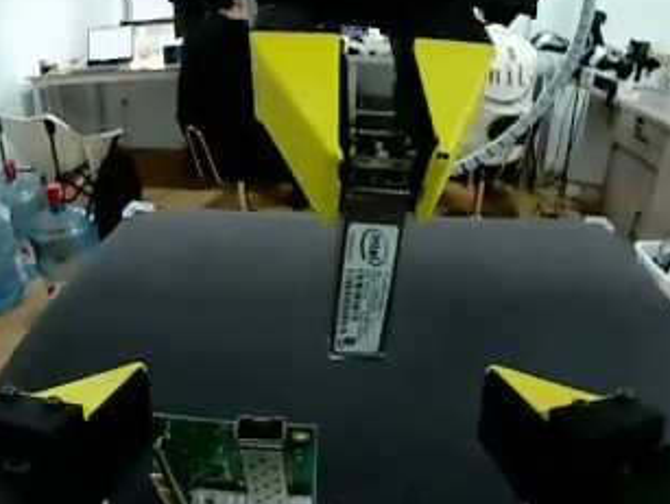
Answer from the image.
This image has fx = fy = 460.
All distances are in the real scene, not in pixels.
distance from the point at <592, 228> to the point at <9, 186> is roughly 197cm
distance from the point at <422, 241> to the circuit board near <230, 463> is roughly 43cm
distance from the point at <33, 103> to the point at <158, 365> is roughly 259cm
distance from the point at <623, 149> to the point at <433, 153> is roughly 206cm
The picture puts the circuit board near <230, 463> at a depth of 15cm.
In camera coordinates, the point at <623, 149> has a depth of 170cm.
